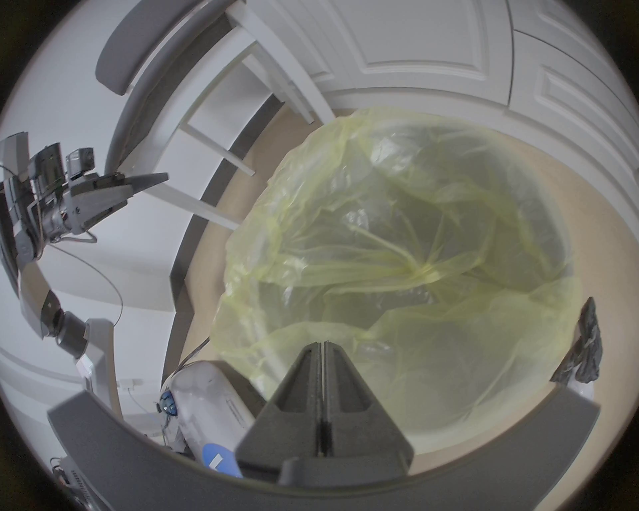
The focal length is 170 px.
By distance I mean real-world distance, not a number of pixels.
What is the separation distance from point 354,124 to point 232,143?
35.16 inches

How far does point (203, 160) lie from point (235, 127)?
0.226 meters

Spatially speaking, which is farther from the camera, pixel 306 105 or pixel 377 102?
pixel 306 105

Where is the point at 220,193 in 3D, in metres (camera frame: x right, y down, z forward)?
(-0.511, -0.321, 0.790)

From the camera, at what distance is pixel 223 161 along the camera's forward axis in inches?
28.79

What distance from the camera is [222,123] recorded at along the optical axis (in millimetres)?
630

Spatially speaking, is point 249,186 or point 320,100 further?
point 249,186

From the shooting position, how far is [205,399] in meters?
0.147

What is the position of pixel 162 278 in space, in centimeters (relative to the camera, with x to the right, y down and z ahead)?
(-83.9, 12.2, 72.7)

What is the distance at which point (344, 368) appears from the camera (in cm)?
6.6

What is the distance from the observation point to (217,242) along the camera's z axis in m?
0.700

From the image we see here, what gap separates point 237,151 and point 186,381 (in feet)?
3.097

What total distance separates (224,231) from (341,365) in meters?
0.763

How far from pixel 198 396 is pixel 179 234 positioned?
0.859 metres

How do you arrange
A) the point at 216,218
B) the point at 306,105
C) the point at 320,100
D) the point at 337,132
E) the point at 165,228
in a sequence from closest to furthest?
the point at 337,132, the point at 320,100, the point at 216,218, the point at 306,105, the point at 165,228

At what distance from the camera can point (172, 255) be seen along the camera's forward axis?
0.746 meters

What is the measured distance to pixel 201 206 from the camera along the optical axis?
1.105 ft

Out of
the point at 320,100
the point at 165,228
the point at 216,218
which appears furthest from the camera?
the point at 165,228

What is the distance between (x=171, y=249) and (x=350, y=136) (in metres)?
1.007

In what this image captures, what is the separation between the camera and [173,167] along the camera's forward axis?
22.90 inches

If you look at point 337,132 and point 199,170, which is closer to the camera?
point 337,132

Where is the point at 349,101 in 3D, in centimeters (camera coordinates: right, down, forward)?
(10.0, -51.0, 44.8)

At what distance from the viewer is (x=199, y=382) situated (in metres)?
0.168
